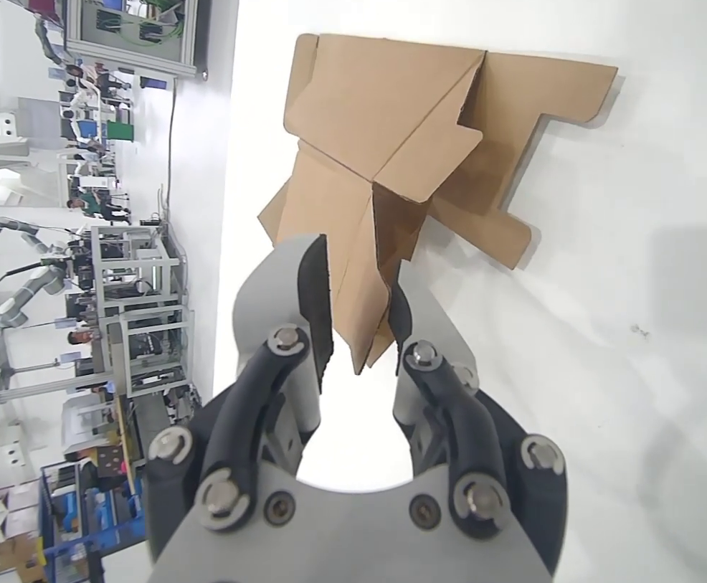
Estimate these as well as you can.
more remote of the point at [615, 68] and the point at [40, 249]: point at [40, 249]
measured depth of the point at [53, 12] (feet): 6.8
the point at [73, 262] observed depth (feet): 10.8
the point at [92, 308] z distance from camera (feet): 12.1
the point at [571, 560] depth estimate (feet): 0.5
